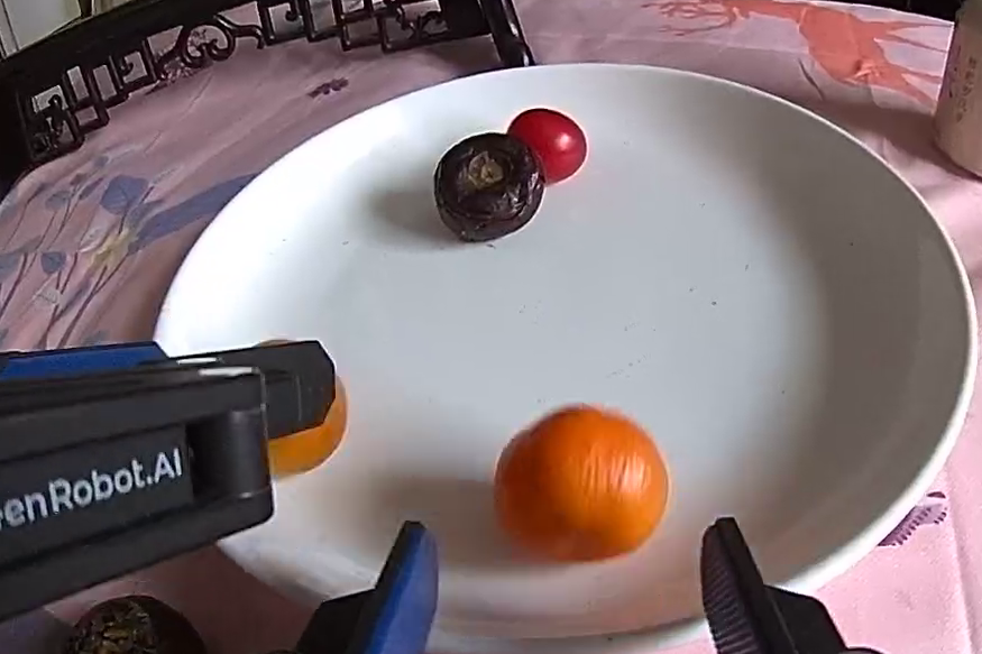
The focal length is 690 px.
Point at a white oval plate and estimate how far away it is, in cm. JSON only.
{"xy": [736, 282], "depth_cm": 23.1}
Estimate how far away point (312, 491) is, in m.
0.178
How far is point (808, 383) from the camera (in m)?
0.198
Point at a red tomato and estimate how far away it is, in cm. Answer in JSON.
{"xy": [556, 139], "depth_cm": 25.4}
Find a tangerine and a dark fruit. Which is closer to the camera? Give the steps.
Tangerine: pixel (580, 484), depth ~ 13.8 cm
Dark fruit: pixel (486, 180), depth ~ 24.0 cm
Compare the depths: 13.8 < 24.0
Answer: tangerine
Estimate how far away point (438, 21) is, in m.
0.393
